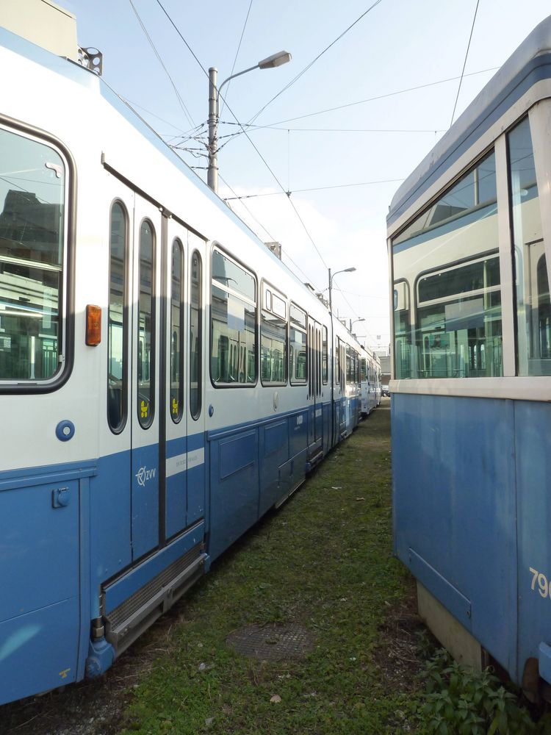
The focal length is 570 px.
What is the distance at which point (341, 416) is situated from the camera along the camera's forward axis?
1441 cm

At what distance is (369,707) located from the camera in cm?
304

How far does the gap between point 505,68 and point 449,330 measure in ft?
4.42

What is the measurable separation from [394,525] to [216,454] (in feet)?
4.98

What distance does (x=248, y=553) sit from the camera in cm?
565

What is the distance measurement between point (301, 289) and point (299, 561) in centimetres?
464

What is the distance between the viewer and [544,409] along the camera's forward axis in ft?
7.55

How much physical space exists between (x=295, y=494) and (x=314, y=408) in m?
1.86

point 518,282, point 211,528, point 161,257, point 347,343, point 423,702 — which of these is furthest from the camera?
point 347,343

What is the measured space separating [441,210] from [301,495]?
5.92 metres

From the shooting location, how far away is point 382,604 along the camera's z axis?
4.37 m

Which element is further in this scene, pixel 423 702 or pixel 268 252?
pixel 268 252

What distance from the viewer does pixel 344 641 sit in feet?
12.5

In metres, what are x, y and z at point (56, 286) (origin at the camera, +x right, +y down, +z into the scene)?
(-1.07, -0.40, 2.76)

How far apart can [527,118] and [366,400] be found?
77.0ft

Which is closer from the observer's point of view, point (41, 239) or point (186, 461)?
point (41, 239)

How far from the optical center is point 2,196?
254 cm

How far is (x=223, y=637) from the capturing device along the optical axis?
12.8ft

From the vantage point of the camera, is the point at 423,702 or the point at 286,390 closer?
the point at 423,702

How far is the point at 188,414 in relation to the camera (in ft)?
13.5

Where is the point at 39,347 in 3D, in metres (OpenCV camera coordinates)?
(-1.12, -0.10, 2.68)

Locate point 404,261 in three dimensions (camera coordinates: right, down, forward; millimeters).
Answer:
(940, -774, 4129)

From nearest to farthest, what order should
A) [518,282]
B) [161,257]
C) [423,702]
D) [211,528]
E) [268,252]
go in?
[518,282]
[423,702]
[161,257]
[211,528]
[268,252]
